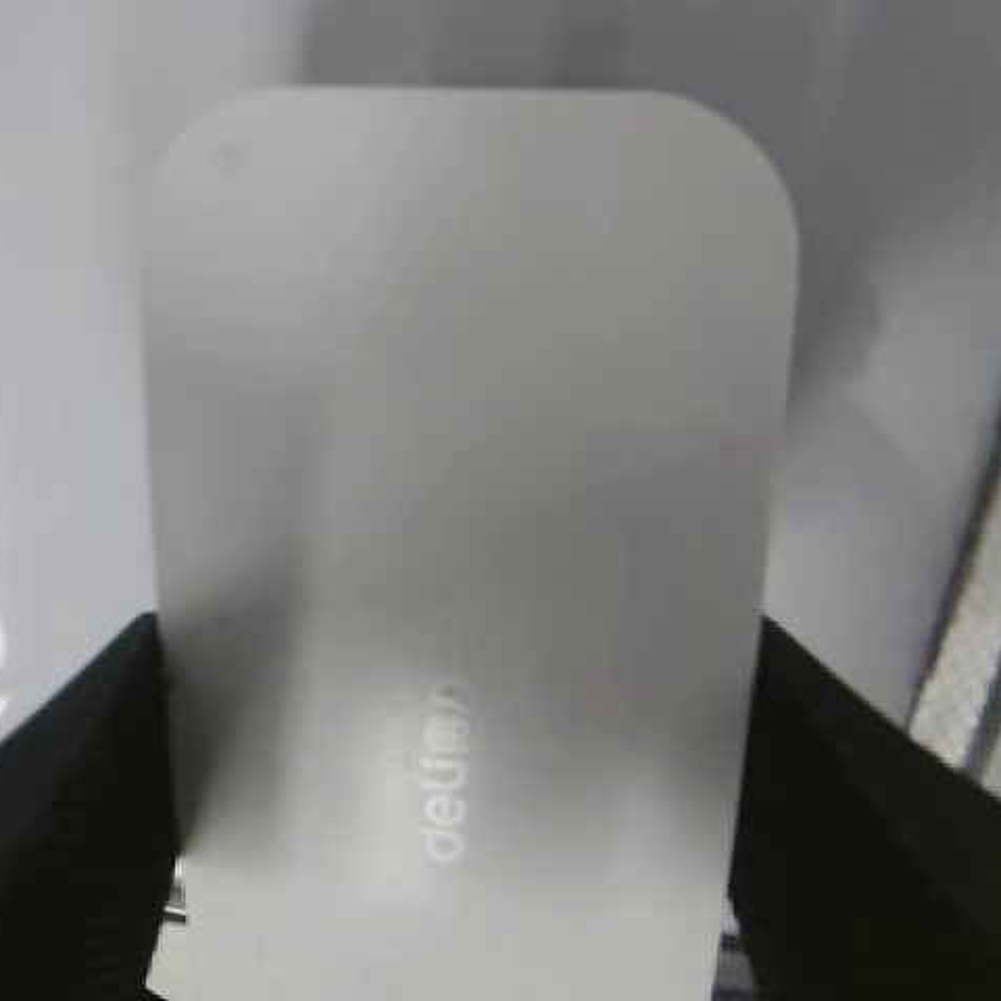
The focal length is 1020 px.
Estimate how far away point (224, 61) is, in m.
0.15
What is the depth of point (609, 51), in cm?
13.8
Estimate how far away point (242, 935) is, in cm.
11.4
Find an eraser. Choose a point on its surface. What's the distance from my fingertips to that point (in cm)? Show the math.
Where the fingertips would meet: at (447, 677), depth ≈ 12.1 cm
Eraser: at (466, 503), depth ≈ 9.9 cm
Forward = object depth − fingertip depth = 9.9 − 12.1 = -2.2 cm
Right of the fingertips ≈ 0.2 cm
Down from the fingertips ≈ -2.1 cm
Distance = √(forward² + right² + down²) = √((-2.2)² + 0.2² + (-2.1)²) = 3.0 cm
